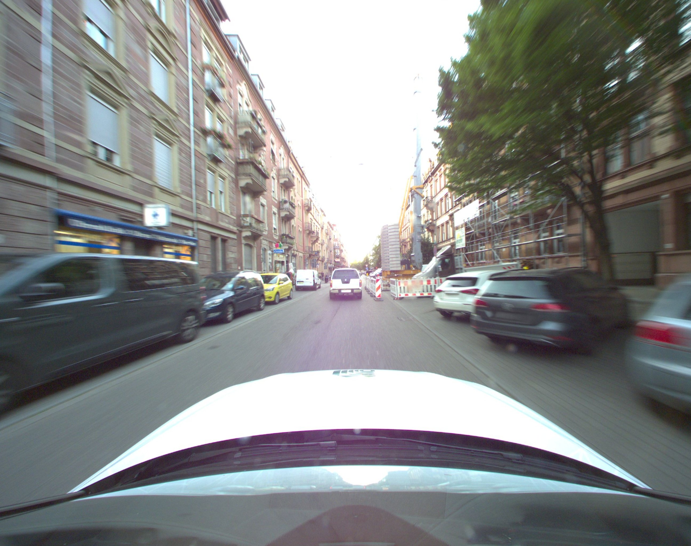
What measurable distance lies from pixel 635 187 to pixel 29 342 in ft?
60.5

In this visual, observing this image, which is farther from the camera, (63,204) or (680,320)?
(63,204)

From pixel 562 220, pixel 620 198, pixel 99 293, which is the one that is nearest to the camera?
pixel 99 293

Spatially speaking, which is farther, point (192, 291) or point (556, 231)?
point (556, 231)

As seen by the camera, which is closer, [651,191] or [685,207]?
[685,207]

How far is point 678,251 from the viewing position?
9.69 meters

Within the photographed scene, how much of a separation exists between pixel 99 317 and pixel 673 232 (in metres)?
17.3

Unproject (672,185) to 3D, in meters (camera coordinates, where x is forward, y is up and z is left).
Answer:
(9.87, 3.25, -12.29)

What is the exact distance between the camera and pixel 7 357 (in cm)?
289

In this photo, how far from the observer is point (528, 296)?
436 centimetres

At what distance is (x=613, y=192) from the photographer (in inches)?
468

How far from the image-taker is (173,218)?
1110 cm

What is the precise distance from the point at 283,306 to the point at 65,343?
868 cm

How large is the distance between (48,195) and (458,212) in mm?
29459

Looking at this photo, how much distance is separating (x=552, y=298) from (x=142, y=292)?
6901 millimetres

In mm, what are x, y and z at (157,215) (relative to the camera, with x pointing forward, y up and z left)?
(9484, 2012, 7081)

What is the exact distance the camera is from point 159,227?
10.1 m

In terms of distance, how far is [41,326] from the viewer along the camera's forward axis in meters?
3.10

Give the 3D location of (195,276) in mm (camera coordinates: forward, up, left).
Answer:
(6067, -125, 3639)

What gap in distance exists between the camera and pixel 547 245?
55.7ft

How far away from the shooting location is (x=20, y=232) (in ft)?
19.4

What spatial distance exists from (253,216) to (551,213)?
18.4 meters

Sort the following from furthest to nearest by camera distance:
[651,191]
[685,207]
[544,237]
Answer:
[544,237] > [651,191] > [685,207]
